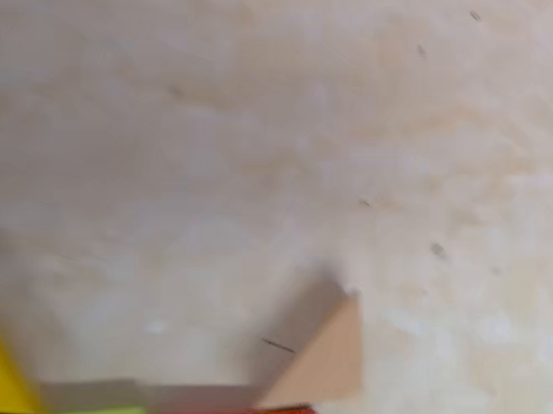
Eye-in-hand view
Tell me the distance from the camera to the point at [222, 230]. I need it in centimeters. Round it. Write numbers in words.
Twenty-eight centimetres.
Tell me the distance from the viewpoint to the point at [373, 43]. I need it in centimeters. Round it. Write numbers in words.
Thirty-two centimetres.
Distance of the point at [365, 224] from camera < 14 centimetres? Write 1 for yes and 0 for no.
0
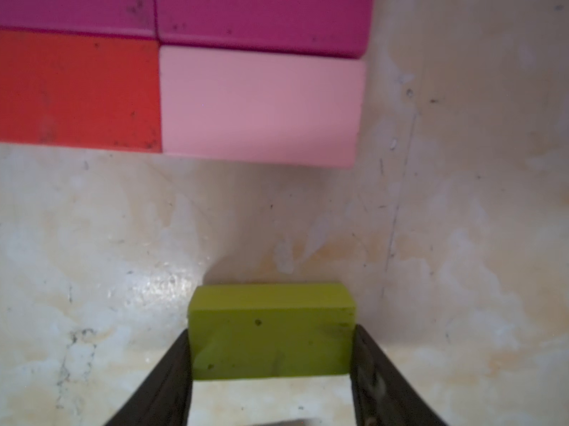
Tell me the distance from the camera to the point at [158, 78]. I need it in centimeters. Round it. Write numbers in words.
Seven centimetres.
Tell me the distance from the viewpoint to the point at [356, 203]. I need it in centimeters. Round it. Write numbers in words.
Ten centimetres.
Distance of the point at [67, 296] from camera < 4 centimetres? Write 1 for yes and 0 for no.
0
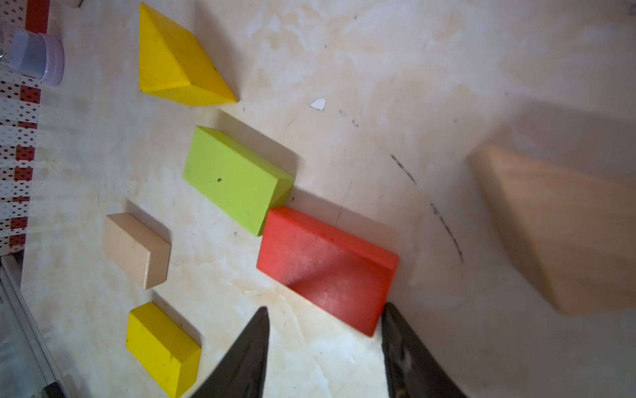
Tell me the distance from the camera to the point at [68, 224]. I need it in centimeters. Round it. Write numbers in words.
Twenty-three centimetres.
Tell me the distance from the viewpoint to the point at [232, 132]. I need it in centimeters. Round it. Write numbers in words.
Thirteen centimetres.
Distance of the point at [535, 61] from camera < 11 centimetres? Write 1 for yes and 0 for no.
1
